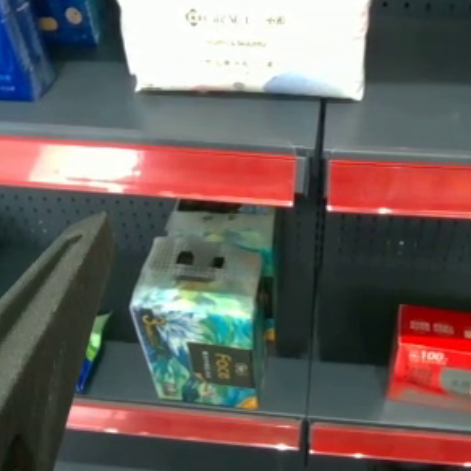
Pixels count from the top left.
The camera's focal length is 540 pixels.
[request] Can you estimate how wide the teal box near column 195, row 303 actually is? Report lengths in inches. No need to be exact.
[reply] Approximately 5 in
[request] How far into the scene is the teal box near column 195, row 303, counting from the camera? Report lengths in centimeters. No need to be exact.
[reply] Approximately 56 cm
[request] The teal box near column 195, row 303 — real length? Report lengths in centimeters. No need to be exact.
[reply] Approximately 20 cm
